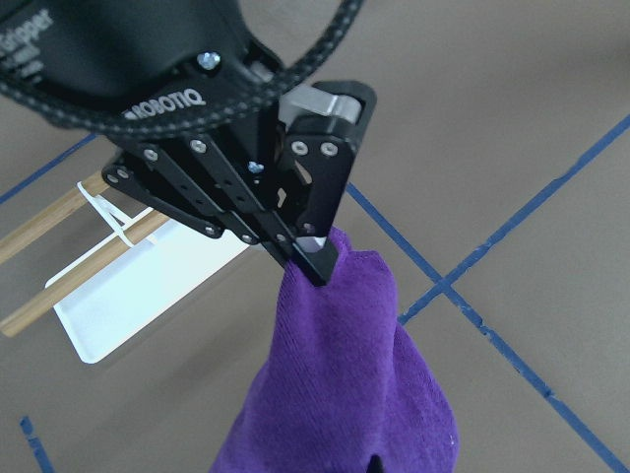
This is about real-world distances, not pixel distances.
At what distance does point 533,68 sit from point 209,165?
480mm

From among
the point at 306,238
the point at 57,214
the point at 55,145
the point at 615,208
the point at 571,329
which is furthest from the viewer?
the point at 55,145

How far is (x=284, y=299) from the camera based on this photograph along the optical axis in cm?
19.5

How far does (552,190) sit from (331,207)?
374 mm

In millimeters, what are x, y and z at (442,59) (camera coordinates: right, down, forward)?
(146, -203, 527)

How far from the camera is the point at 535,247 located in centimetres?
43.9

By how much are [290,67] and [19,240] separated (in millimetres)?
356

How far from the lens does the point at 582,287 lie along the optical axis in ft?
1.380

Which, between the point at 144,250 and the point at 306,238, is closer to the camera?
the point at 306,238

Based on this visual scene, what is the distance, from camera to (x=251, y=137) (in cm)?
14.7

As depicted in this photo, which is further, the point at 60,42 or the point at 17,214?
the point at 17,214

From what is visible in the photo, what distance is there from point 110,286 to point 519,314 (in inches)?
16.07

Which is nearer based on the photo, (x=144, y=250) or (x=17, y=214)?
(x=144, y=250)

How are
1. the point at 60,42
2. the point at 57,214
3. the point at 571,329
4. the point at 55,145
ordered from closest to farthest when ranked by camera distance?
the point at 60,42 < the point at 57,214 < the point at 571,329 < the point at 55,145

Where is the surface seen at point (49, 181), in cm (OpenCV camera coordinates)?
(-31.6, -6.3, 53.9)

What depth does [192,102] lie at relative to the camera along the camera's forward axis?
0.419ft

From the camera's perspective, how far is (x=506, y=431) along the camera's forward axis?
38.7 centimetres

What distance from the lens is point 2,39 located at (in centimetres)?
10.8

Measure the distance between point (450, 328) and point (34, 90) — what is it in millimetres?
384

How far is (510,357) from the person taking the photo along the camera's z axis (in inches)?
16.03

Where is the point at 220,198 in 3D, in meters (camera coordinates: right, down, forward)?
(-0.037, -0.014, 0.175)

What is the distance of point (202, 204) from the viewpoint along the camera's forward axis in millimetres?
179

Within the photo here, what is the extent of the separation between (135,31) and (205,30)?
0.017m
